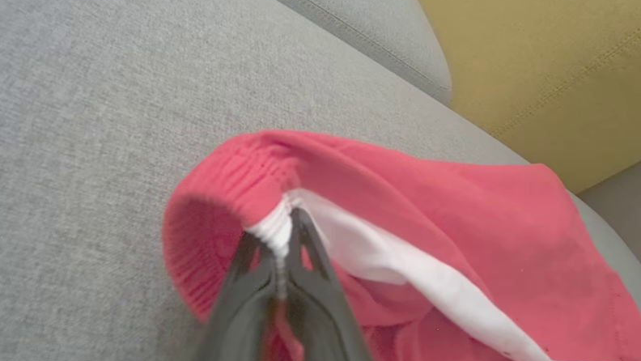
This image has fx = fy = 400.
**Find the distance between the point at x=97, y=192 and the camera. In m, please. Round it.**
It's about 0.12 m away.

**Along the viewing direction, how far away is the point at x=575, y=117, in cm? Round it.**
Maybe 62 cm.

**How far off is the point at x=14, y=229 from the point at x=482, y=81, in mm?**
About 702 mm apart.

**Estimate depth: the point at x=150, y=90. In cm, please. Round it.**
About 16 cm from the camera.

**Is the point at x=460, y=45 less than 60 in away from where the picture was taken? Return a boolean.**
true

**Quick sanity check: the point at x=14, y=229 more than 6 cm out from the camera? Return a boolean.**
true

